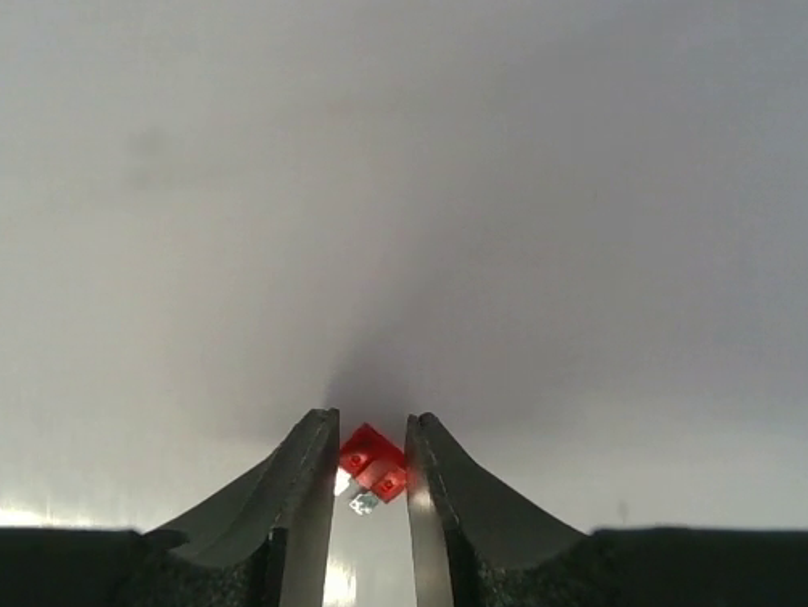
Prompt: Please tell me the depth of the red fuse at pixel (369, 456) as seen from the camera. [inches]
Response: 6.0

Prompt: How long would the red fuse at pixel (369, 456) be if I held it up to a ruler? [inches]
Response: 0.7

Prompt: Please work out how wide the red fuse at pixel (369, 456) is. [inches]
Response: 0.5

